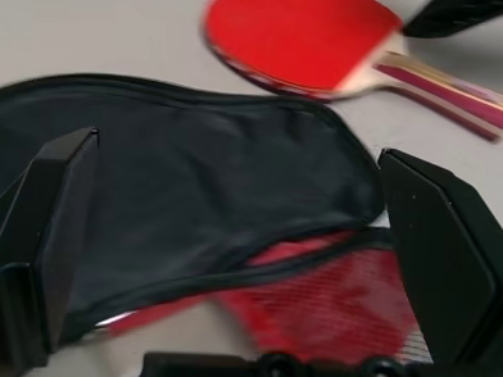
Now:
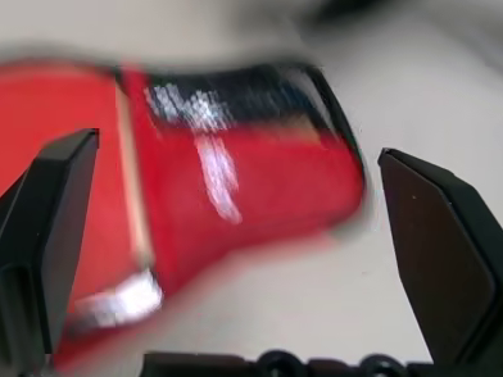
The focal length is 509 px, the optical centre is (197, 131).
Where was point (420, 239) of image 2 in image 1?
on the gripper
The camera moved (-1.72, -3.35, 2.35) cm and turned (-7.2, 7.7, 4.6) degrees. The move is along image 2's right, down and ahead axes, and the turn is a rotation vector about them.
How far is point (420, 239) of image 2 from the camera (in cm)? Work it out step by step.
Match in image 1: it moves with the camera, so can't triangulate
Depth by eye ≈ 10.5 cm
